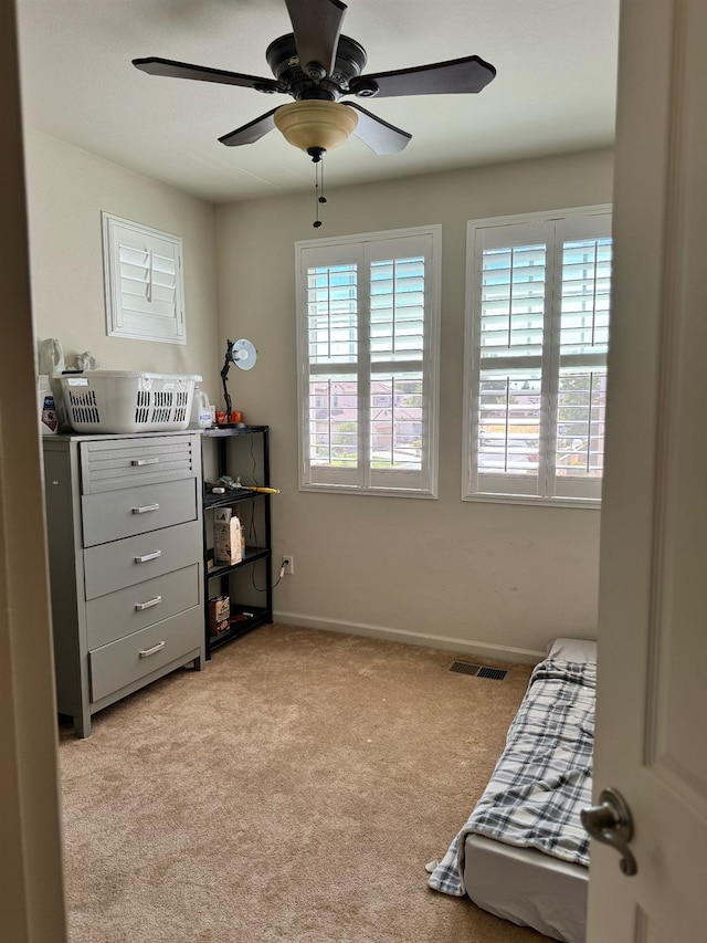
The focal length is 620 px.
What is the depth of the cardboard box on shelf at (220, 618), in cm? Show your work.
Opposite edges: (218, 596), (219, 635)
True span ≈ 23.1 cm
Span in pixels = sqrt((219 - 218)^2 + (635 - 596)^2) = 39 px
Depth = focal length * true span / span in pixels = 620 * 23.1 / 39 = 367.2 cm
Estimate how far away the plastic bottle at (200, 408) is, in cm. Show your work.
Opposite edges: (199, 387), (194, 429)
True span ≈ 23.9 cm
Span in pixels = sqrt((199 - 194)^2 + (429 - 387)^2) = 42 px
Depth = focal length * true span / span in pixels = 620 * 23.9 / 42 = 352.8 cm
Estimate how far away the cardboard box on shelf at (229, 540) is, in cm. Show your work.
Opposite edges: (229, 508), (229, 565)
True span ≈ 34.8 cm
Span in pixels = 565 - 508 = 57 px
Depth = focal length * true span / span in pixels = 620 * 34.8 / 57 = 378.5 cm
